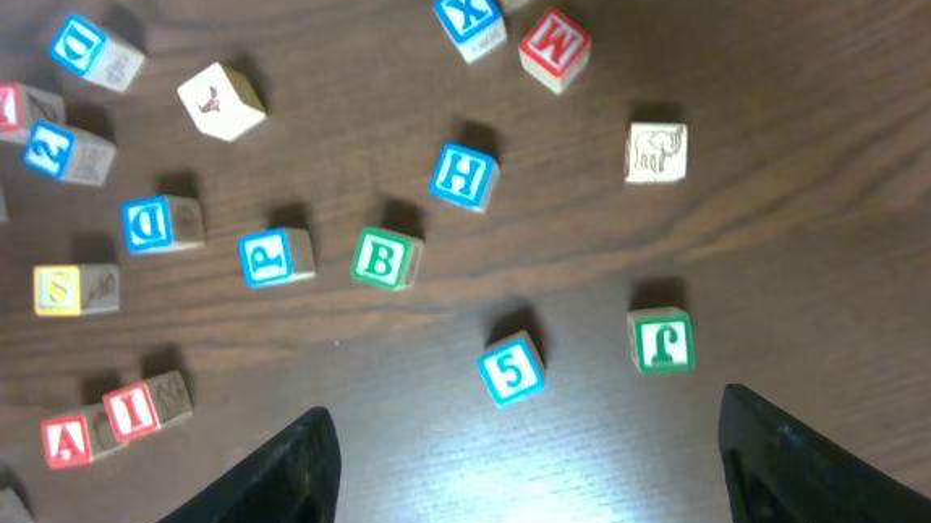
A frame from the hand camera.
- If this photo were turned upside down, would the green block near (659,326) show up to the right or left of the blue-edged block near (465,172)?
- Left
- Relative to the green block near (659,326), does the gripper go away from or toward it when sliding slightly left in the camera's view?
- Away from
